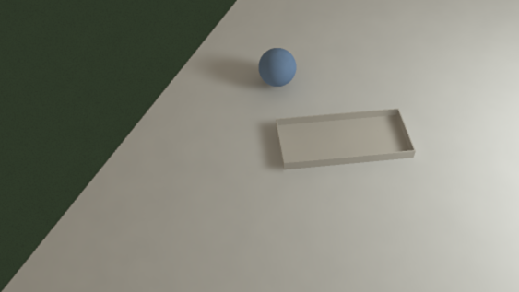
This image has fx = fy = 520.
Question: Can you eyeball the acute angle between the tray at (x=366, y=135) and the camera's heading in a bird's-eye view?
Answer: approximately 84°

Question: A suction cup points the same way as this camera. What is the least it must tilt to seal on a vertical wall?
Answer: approximately 48°

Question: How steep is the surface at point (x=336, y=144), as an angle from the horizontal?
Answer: approximately 0°

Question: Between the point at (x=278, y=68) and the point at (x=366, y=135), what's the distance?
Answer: approximately 181 mm

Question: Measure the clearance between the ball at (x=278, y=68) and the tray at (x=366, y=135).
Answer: approximately 73 mm

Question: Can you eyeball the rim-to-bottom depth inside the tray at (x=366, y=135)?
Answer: approximately 14 mm

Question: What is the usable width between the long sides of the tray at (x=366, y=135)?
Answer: approximately 91 mm

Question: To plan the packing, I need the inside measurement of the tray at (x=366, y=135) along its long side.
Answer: approximately 200 mm

